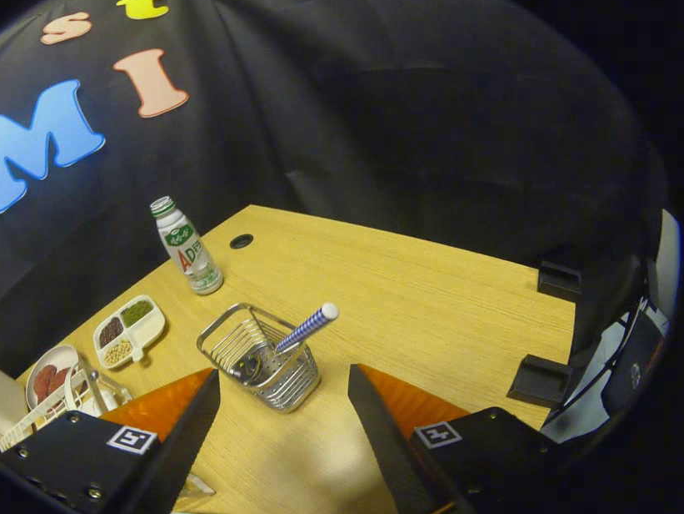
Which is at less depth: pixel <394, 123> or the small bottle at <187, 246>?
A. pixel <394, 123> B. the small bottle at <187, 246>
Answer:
B
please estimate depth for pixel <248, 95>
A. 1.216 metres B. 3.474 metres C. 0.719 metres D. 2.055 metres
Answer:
C
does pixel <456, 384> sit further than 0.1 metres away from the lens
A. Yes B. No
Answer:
A
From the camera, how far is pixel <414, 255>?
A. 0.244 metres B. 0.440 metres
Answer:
B
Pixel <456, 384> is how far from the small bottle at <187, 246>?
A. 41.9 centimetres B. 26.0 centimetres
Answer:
A
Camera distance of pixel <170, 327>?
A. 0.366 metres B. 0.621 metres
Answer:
A
